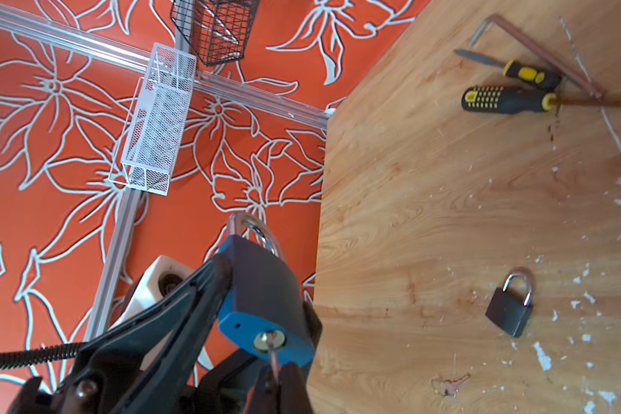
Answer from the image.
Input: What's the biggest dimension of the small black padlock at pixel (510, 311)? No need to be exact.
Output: Approx. 5 centimeters
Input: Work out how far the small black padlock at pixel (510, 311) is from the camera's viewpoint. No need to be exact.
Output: Approx. 29 centimeters
